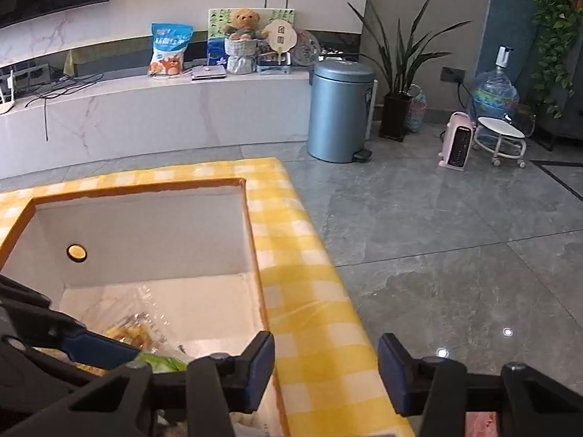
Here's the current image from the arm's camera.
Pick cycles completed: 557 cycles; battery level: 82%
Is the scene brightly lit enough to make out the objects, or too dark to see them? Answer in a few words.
Bright enough to see
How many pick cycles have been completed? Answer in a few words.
557 cycles
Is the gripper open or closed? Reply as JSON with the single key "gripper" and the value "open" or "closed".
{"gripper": "open"}
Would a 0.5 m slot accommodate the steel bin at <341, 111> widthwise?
Yes.
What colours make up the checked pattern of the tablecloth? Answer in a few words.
Yellow and white
